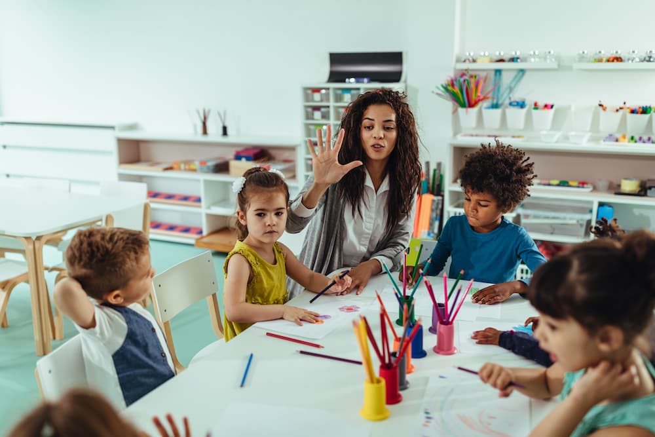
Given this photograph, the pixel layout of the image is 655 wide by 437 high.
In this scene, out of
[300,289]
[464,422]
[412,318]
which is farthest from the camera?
[300,289]

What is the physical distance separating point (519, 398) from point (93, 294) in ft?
3.13

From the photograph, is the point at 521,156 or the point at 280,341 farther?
the point at 521,156

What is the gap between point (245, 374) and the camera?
4.11 feet

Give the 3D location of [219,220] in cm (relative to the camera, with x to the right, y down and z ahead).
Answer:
(-89, 2, 481)

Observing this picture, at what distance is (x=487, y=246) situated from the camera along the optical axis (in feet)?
6.44

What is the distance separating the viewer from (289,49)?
174 inches

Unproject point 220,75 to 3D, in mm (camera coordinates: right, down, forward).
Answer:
(-868, -1162, 4703)

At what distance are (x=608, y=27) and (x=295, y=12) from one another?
7.05ft

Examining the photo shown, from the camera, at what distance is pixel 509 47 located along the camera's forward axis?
12.5 feet

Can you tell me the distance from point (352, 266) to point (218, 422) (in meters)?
1.11

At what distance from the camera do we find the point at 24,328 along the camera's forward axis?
3117 millimetres

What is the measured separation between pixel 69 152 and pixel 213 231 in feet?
5.26

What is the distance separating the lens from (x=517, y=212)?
3648 mm

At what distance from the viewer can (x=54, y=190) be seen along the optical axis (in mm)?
3516

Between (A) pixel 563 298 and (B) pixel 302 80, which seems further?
(B) pixel 302 80

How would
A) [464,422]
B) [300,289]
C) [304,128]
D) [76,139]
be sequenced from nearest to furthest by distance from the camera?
[464,422], [300,289], [304,128], [76,139]

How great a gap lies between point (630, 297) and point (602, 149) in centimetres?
281

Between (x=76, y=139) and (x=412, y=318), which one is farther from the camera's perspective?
(x=76, y=139)

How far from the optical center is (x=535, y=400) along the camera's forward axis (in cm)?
117

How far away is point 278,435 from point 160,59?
4.41m

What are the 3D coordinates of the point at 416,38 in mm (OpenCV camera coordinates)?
(598, -1213, 3908)

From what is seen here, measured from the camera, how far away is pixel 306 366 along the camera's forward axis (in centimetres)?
131
